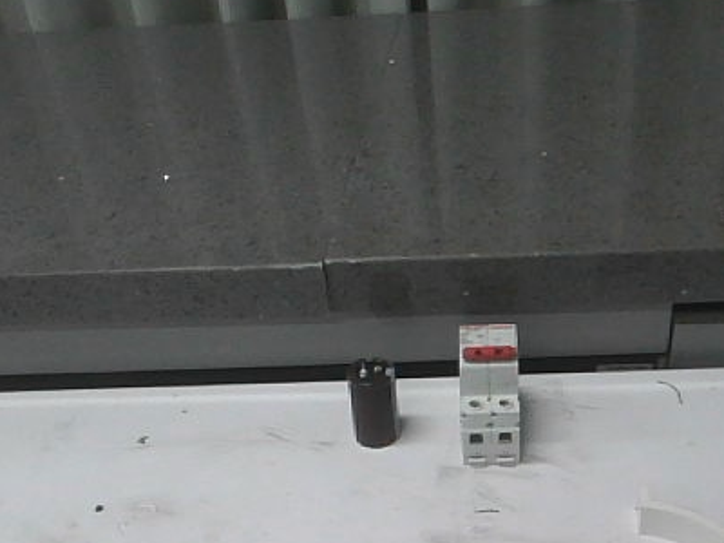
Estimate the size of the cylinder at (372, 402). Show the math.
Real size ≈ 5.7 cm
Endpoints: (370, 360), (376, 447)
Size in pixels = √((376 - 370)² + (447 - 360)²) = 87 px
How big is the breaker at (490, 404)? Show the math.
Real size ≈ 8.4 cm
Endpoints: (490, 324), (490, 464)
Size in pixels = 464 - 324 = 140 px
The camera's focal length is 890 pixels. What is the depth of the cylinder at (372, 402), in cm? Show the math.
Depth = focal length × real size / size in pixels = 890 × 5.7 / 87 = 58.3 cm
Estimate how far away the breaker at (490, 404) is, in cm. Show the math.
Depth = focal length × real size / size in pixels = 890 × 8.4 / 140 = 53.4 cm
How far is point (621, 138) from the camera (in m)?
0.70
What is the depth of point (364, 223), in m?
0.61
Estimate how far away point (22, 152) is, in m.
0.76
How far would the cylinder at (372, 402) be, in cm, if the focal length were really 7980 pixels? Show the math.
Depth = focal length × real size / size in pixels = 7980 × 5.7 / 87 = 522.8 cm
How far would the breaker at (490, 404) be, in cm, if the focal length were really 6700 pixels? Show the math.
Depth = focal length × real size / size in pixels = 6700 × 8.4 / 140 = 402.0 cm
